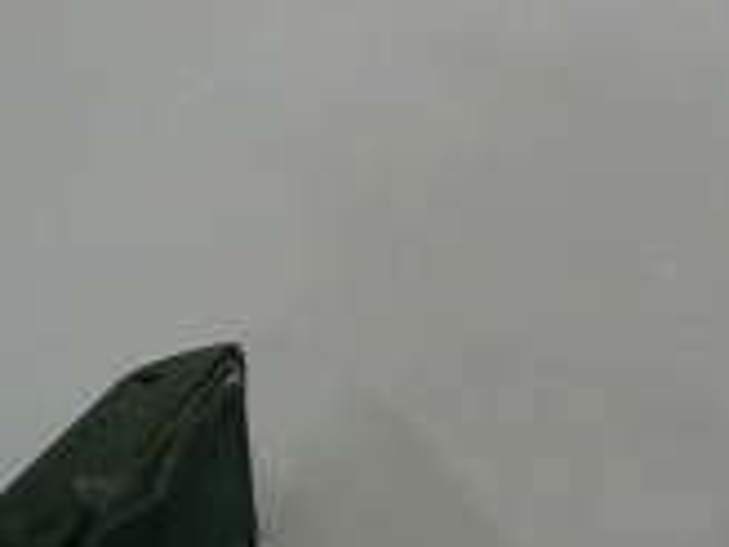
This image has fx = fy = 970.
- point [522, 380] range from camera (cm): 11.4
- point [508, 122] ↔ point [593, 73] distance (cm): 1.5
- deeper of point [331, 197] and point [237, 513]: point [331, 197]
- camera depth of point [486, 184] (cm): 13.0
